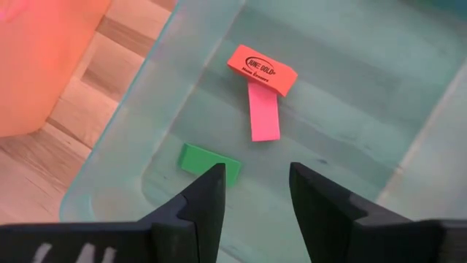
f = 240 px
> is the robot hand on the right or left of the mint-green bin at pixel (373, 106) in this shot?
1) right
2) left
2)
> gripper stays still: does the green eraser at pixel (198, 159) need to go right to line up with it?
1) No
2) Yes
2)
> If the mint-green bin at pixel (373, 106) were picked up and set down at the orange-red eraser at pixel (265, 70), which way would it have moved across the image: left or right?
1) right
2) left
2)
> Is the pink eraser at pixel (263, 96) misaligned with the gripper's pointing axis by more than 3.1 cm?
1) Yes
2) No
2)
